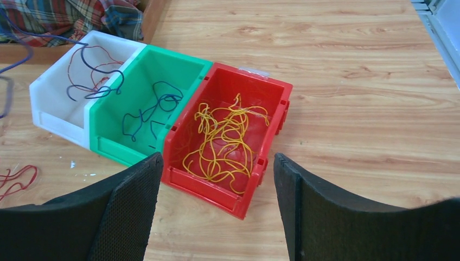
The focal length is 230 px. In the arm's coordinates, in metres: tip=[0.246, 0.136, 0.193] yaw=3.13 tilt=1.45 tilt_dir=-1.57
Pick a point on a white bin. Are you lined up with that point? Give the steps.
White bin: at (59, 114)
Going straight down, the gripper lands at: (232, 216)
Error right in the picture ~ -0.291 m
Error up in the picture ~ 0.168 m
Picture right, in the arm's axes = (cos(yaw), sin(yaw)) = (cos(3.13), sin(3.13)) = (-1.000, 0.012)
Picture up, in the arm's axes = (-sin(yaw), cos(yaw)) = (-0.012, -1.000)
Move = error right * picture right + error up * picture up = -0.291 * (-1.000, 0.012) + 0.168 * (-0.012, -1.000) = (0.289, -0.171) m
New position = tip + move = (0.246, 0.136) + (0.289, -0.171) = (0.535, -0.035) m
Distance to move = sqrt(0.289**2 + (-0.171)**2) = 0.336 m
Lined up (within 0.02 m)? 0.336 >= 0.02, so no
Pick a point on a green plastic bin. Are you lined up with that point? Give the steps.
Green plastic bin: at (161, 70)
Going straight down, the gripper lands at: (232, 216)
Error right in the picture ~ -0.117 m
Error up in the picture ~ 0.232 m
Picture right, in the arm's axes = (cos(yaw), sin(yaw)) = (cos(3.13), sin(3.13)) = (-1.000, 0.012)
Picture up, in the arm's axes = (-sin(yaw), cos(yaw)) = (-0.012, -1.000)
Move = error right * picture right + error up * picture up = -0.117 * (-1.000, 0.012) + 0.232 * (-0.012, -1.000) = (0.114, -0.233) m
New position = tip + move = (0.246, 0.136) + (0.114, -0.233) = (0.360, -0.097) m
Distance to move = sqrt(0.114**2 + (-0.233)**2) = 0.259 m
Lined up (within 0.02 m)? 0.259 >= 0.02, so no
